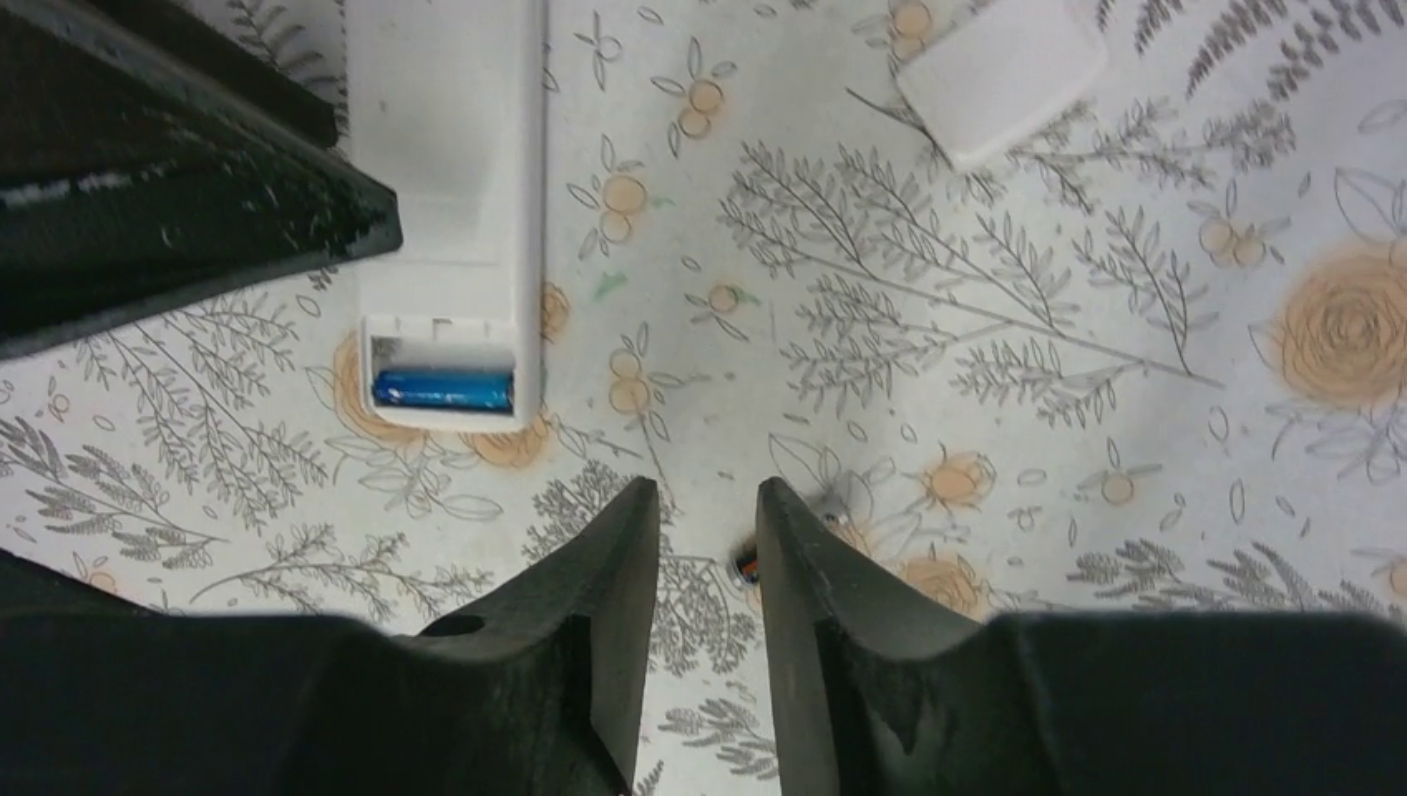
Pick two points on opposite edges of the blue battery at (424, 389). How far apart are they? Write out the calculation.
True size ≈ 4.4 cm
Edges: (372, 387), (511, 393)
Apparent size = √((511 - 372)² + (393 - 387)²) = 139 px
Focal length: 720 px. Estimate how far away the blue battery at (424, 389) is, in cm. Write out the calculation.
Depth = focal length × true size / apparent size = 720 × 4.4 / 139 = 22.8 cm
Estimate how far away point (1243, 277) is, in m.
0.202
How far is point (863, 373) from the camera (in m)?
0.218
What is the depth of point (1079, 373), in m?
0.211
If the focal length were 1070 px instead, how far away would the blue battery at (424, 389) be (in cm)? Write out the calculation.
Depth = focal length × true size / apparent size = 1070 × 4.4 / 139 = 33.9 cm
